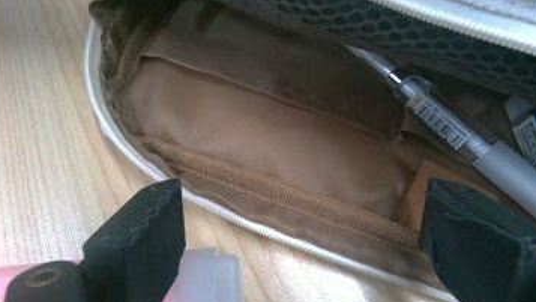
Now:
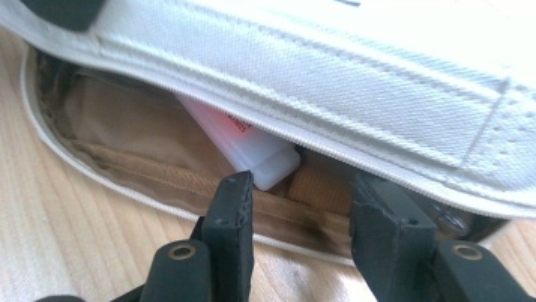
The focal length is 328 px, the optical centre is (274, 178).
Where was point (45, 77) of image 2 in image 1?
[110, 60]
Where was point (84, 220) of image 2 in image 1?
hidden
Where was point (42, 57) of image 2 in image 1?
[107, 35]
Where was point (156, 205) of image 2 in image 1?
[244, 223]
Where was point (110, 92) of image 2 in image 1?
[180, 79]
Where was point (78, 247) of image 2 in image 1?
hidden
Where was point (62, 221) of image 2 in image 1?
hidden
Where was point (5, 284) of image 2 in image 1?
out of view
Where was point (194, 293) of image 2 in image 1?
on the gripper
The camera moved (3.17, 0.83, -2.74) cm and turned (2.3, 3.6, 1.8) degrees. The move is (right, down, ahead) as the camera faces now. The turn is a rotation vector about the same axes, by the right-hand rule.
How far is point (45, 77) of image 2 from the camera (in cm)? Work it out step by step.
In image 1: (110, 60)
Lens distortion: small
Corrected for the turn = (110, 60) rotated by (-2.3, -3.6, -1.8) degrees = (82, 76)
Parallax in x = 82 − 45 = 37 px
Pixels from centre = 82 − 274 = -192 px
Depth = (focal length × move right − pixels from centre × move ahead) / parallax = (328 × 3.17 − (-192) × (-2.74)) / 37 = (1039.76 − 526.08) / 37 = 513.68 / 37 = 13.9 cm
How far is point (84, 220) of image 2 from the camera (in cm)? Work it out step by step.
In image 1: hidden, so can't triangulate
Depth ≈ 13.3 cm
